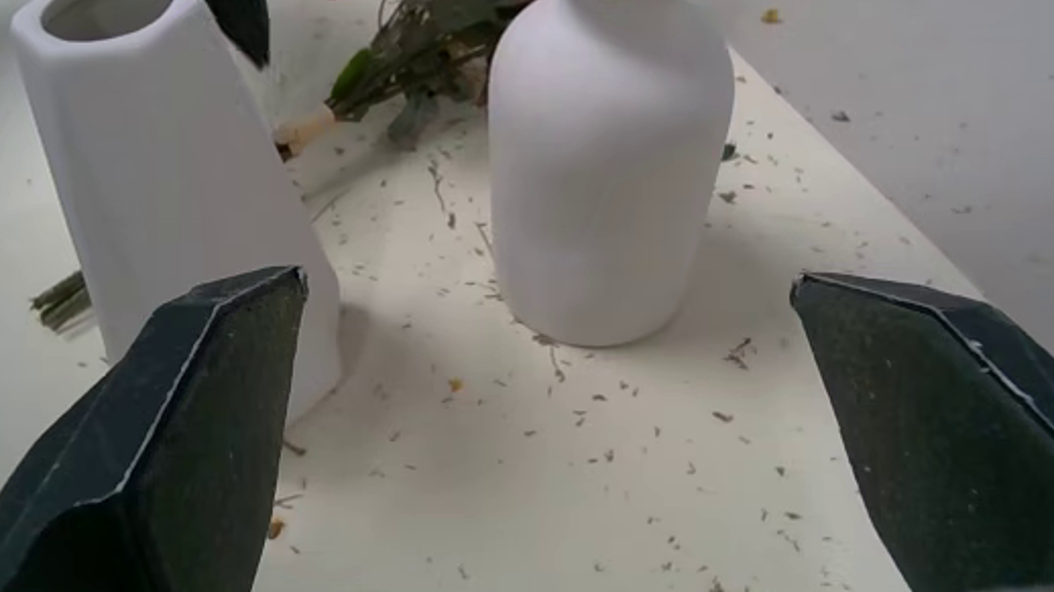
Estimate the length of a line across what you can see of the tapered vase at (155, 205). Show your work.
True span ≈ 5.8 cm
Edges: (70, 232), (284, 166)
Apparent span = √((284 - 70)² + (232 - 166)²) = 224 px
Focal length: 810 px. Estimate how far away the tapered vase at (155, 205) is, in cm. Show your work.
Depth = focal length × true span / apparent span = 810 × 5.8 / 224 = 21.0 cm
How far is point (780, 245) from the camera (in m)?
0.33
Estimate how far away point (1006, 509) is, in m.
0.07
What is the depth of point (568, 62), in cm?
22.6
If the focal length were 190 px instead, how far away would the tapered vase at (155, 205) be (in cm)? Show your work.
Depth = focal length × true span / apparent span = 190 × 5.8 / 224 = 4.9 cm
